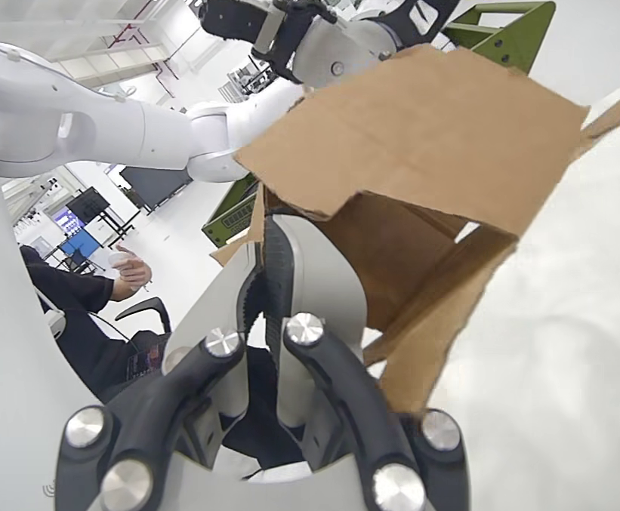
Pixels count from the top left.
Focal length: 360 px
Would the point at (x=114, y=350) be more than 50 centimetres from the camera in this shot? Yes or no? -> Yes
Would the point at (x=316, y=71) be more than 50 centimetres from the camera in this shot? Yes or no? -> No
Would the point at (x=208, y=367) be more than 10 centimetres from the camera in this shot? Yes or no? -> No
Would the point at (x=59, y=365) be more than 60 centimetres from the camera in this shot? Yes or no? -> No
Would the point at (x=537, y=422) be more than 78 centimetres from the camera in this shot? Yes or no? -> No
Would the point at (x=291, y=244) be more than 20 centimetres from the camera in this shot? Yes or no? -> No
